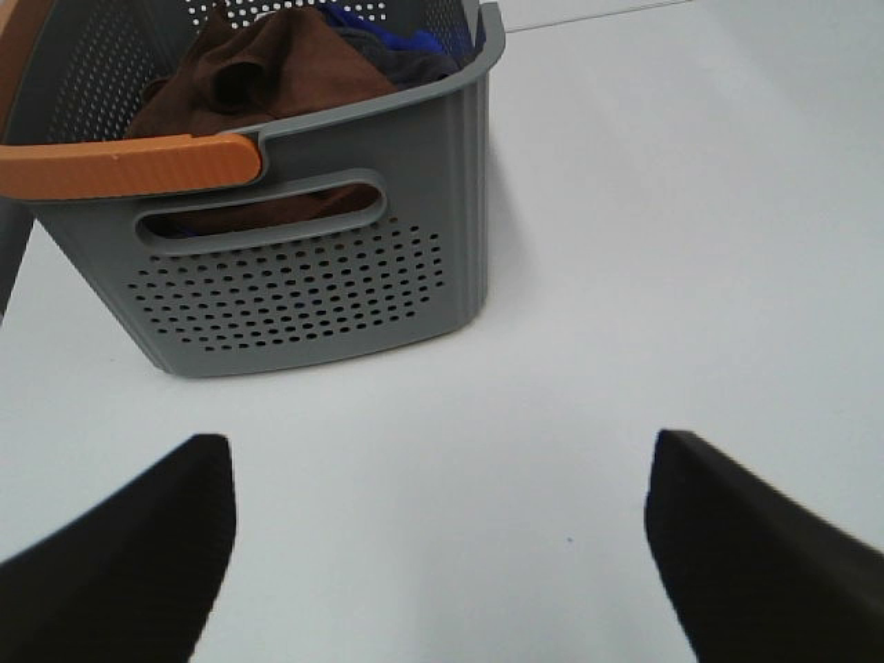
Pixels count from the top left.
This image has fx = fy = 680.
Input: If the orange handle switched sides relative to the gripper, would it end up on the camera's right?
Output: Yes.
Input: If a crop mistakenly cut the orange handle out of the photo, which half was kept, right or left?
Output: Right.
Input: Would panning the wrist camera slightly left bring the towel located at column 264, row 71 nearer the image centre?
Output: Yes.
